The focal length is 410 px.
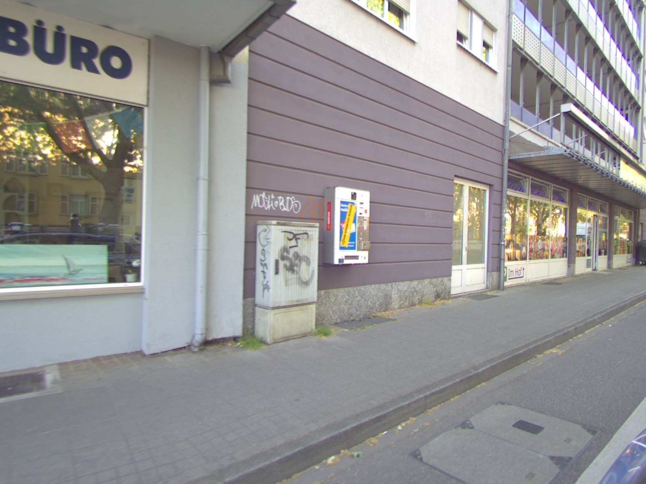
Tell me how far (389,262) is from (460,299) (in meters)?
2.17

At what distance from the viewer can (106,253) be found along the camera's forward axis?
4649mm

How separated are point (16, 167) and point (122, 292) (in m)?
5.79

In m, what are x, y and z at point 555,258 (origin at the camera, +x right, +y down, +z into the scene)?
(7.56, 0.51, 13.38)

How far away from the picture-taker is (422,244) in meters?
7.51

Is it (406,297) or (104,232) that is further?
(406,297)

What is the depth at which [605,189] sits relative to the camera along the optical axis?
16.4 meters

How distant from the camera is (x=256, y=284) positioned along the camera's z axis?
16.1ft

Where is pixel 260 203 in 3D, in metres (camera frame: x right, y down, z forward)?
(-0.76, -0.46, 4.95)

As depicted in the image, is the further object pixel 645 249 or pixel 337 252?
pixel 645 249

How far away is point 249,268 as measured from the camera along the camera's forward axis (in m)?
4.85

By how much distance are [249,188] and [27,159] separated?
19.5 ft

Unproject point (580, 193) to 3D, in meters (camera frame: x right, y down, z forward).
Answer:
(9.71, -1.77, 15.53)

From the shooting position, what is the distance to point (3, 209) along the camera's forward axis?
781cm

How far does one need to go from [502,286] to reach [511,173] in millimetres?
3472

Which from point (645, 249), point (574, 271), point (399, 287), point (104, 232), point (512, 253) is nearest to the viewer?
point (104, 232)

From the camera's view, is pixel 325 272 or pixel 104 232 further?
pixel 325 272

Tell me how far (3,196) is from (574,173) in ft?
48.1

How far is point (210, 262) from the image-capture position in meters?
4.47

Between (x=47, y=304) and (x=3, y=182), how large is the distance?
5.65 m

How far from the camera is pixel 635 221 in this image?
939 inches

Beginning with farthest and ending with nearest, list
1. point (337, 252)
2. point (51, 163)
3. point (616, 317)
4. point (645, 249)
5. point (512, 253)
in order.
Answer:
1. point (645, 249)
2. point (512, 253)
3. point (51, 163)
4. point (616, 317)
5. point (337, 252)

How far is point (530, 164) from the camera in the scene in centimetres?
1125
